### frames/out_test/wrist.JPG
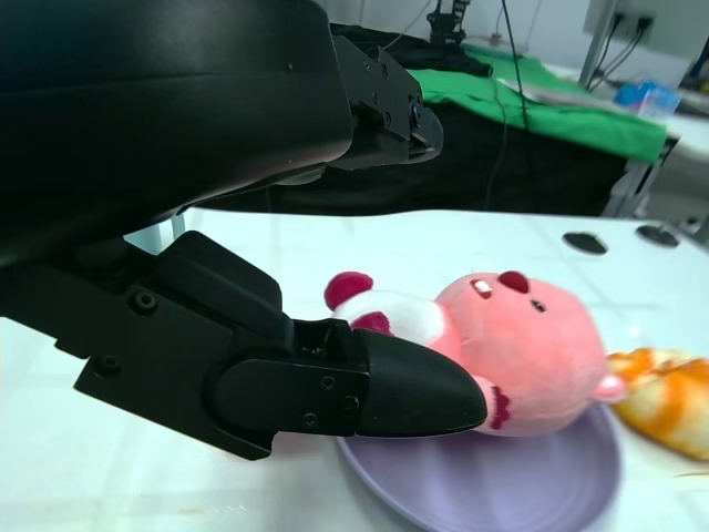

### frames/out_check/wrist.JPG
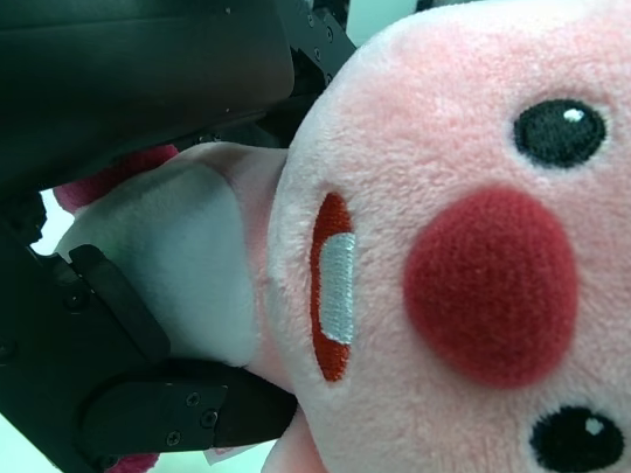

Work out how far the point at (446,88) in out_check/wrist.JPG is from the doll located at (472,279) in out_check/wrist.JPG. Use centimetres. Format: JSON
{"result_cm": 2.8}

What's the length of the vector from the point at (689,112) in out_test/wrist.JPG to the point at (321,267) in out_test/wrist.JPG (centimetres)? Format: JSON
{"result_cm": 143.7}

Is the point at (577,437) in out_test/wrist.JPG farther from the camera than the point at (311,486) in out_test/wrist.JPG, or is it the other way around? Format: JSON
{"result": "point at (577,437) in out_test/wrist.JPG"}

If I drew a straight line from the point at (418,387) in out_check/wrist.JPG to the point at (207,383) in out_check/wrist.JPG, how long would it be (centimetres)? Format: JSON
{"result_cm": 4.4}

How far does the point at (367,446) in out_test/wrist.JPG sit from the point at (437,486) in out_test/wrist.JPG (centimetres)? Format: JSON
{"result_cm": 5.1}

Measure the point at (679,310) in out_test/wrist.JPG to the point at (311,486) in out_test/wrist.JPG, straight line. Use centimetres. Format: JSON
{"result_cm": 47.5}

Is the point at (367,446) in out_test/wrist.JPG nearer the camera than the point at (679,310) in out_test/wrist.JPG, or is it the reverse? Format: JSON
{"result": "point at (367,446) in out_test/wrist.JPG"}

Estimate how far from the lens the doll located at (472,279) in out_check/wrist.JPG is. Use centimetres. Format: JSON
{"result_cm": 6.1}

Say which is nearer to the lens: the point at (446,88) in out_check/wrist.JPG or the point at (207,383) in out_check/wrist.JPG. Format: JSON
{"result": "point at (446,88) in out_check/wrist.JPG"}

